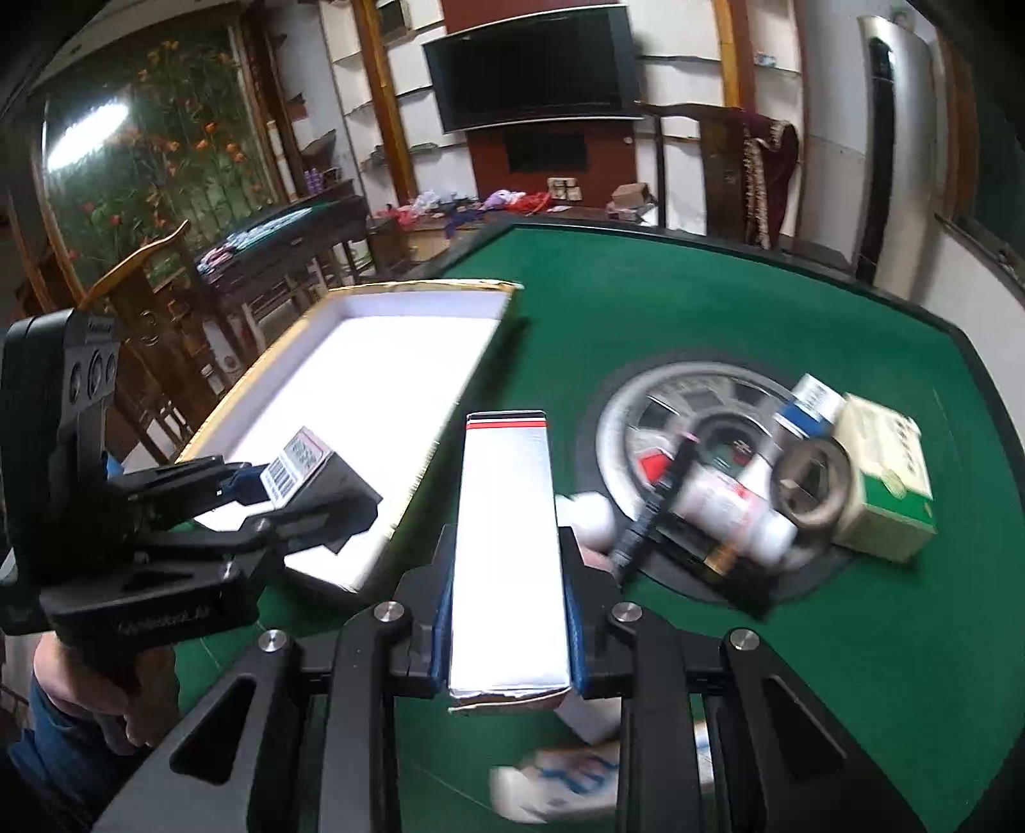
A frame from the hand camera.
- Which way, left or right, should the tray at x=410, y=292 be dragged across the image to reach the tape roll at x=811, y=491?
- Right.
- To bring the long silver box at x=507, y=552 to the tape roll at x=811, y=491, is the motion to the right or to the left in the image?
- Right.
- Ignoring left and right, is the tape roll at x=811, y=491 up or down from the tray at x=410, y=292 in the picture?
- Down.
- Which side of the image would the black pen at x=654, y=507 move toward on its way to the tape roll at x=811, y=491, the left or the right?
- Right.
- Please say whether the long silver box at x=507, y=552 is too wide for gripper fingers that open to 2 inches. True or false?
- False.
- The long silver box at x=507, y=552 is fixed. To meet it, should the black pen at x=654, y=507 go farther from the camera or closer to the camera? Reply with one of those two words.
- Closer.
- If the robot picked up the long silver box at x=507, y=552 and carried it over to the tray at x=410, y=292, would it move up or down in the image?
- Up.
